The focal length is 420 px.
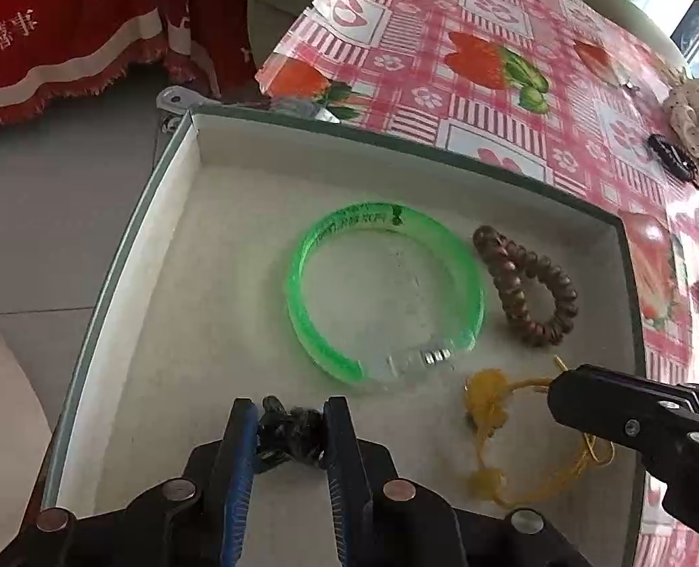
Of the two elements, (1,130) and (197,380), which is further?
(1,130)

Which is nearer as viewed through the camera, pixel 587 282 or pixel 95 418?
pixel 95 418

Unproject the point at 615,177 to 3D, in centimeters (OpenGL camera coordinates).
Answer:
(18.8, 7.5, -24.3)

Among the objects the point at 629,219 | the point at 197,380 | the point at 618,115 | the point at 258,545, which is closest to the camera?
the point at 258,545

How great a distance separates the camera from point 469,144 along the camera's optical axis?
221mm

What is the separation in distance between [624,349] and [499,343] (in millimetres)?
62

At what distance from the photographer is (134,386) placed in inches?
5.26

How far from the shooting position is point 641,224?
0.230 meters

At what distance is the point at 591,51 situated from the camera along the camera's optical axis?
33.5cm

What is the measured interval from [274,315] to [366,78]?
164 mm

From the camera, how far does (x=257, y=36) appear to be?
0.569 meters

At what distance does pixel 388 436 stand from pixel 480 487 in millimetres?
42

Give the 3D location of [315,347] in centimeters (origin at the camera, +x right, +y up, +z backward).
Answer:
(-1.1, -2.2, -14.0)

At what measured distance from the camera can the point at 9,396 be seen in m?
0.410

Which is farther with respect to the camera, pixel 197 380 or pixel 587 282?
pixel 587 282

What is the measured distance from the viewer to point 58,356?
611 millimetres

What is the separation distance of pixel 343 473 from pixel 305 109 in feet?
0.580

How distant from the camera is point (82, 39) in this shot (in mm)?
611

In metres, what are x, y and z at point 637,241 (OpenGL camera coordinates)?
(0.187, 0.029, -0.222)

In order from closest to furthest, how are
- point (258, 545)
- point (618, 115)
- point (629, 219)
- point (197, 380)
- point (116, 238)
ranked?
point (258, 545), point (197, 380), point (629, 219), point (618, 115), point (116, 238)

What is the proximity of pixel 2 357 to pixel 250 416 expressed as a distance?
0.610m

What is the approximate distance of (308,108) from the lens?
0.203m

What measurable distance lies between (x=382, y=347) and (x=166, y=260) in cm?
9.2
